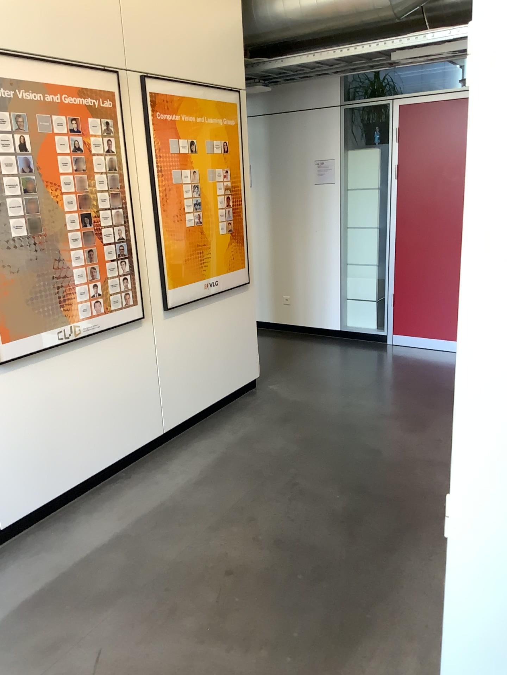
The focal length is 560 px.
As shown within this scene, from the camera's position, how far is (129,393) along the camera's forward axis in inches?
127

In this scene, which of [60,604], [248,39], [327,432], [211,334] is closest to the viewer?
[60,604]

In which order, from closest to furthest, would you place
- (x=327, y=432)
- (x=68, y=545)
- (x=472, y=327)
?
(x=472, y=327) → (x=68, y=545) → (x=327, y=432)

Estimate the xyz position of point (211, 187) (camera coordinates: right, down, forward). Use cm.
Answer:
(-27, -93, 364)

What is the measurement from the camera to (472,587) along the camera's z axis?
1.04 meters

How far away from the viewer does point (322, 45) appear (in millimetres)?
4430

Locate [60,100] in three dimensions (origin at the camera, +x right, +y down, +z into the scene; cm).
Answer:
(-89, -106, 260)

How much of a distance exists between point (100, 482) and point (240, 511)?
0.82m

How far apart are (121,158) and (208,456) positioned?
1.75 m

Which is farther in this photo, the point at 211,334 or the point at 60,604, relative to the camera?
the point at 211,334

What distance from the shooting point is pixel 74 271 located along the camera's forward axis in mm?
2750

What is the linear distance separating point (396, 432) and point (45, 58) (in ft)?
9.20

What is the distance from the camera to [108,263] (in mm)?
2955

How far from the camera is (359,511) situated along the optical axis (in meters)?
2.71

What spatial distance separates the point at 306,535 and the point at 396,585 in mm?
474

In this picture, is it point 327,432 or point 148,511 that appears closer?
point 148,511

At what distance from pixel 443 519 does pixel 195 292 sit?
2.73 metres

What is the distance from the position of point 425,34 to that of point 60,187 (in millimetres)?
2715

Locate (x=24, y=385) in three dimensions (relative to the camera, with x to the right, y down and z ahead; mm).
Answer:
(-1060, 255, 2604)

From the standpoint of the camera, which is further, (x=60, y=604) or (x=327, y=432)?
(x=327, y=432)

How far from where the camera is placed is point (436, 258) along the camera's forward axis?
4.76m

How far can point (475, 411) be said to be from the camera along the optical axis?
3.13ft

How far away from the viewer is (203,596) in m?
2.21
